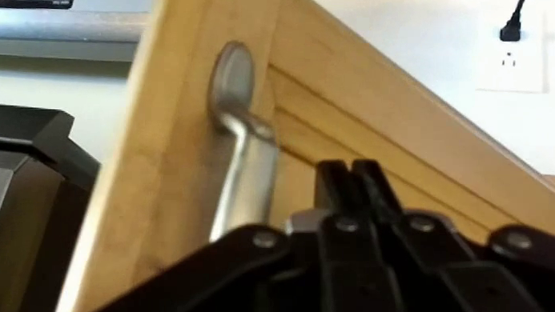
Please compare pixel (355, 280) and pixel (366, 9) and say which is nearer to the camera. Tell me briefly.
The closer one is pixel (355, 280).
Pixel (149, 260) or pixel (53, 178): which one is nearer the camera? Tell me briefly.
Pixel (149, 260), I think.
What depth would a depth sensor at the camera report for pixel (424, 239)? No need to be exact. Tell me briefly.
I'd estimate 0.13 m.
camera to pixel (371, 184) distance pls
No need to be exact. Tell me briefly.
It's 0.16 m away.
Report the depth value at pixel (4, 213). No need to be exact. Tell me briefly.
Around 0.37 m.
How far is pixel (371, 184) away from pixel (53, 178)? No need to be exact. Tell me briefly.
Straight line: 0.31 m.
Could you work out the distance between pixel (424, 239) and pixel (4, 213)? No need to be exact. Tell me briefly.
About 0.32 m apart.
